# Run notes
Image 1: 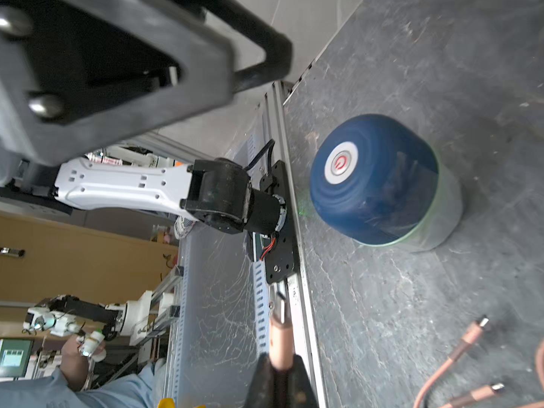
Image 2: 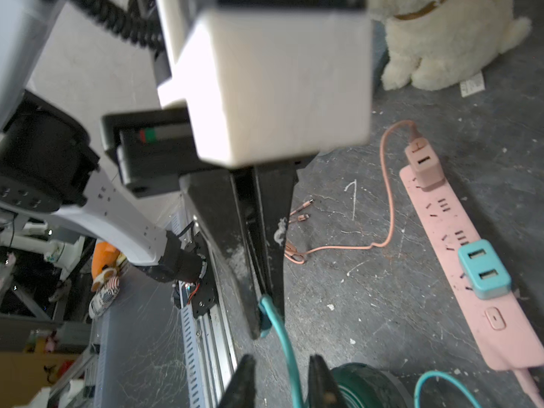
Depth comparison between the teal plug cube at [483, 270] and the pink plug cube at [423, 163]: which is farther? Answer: That would be the pink plug cube.
